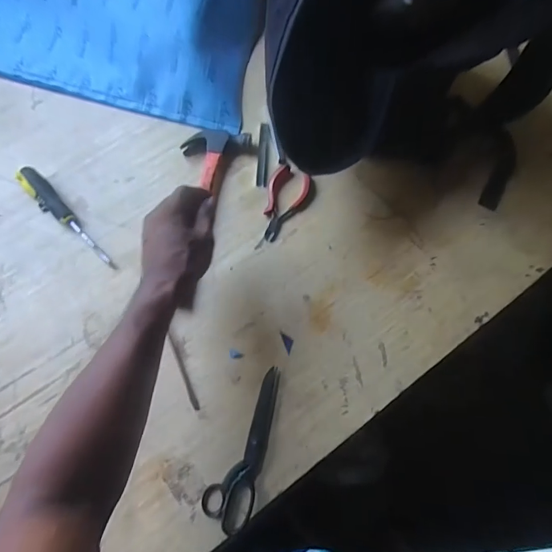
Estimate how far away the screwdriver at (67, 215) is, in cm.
58.2
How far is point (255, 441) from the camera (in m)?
0.506
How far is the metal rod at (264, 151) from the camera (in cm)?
62.9
